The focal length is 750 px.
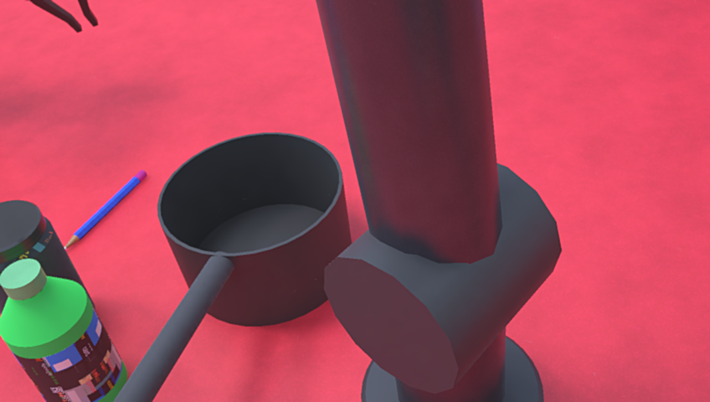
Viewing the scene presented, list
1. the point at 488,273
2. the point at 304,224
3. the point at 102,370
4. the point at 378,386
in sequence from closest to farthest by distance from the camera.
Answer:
the point at 488,273
the point at 378,386
the point at 102,370
the point at 304,224

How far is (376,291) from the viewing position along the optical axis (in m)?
0.435

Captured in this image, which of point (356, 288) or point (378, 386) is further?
point (378, 386)

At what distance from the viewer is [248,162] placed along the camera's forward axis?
75.9 centimetres

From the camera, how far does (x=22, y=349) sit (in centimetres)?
56.4

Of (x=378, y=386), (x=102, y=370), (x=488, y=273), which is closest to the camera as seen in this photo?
(x=488, y=273)

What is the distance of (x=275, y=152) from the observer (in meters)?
0.751

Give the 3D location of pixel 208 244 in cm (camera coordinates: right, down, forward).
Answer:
(-14.9, 4.4, 76.4)

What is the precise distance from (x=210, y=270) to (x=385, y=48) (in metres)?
0.315

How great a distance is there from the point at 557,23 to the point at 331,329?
1.895 feet

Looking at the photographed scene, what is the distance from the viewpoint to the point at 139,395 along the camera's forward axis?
490mm

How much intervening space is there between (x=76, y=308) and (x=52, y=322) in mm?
21

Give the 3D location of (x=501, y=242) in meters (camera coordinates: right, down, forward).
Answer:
(0.086, 0.024, 0.442)

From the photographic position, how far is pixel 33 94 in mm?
1044

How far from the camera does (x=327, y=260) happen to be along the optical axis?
0.667 meters

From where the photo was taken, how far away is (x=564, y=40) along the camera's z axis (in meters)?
0.980

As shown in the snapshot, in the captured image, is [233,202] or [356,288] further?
[233,202]

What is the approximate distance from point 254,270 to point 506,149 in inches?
13.42

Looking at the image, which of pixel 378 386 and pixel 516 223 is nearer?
pixel 516 223

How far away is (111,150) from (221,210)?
225 millimetres

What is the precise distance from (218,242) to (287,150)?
0.391ft

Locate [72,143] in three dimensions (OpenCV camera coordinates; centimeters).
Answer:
(-35.5, -7.2, 94.0)

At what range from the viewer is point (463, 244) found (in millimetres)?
417
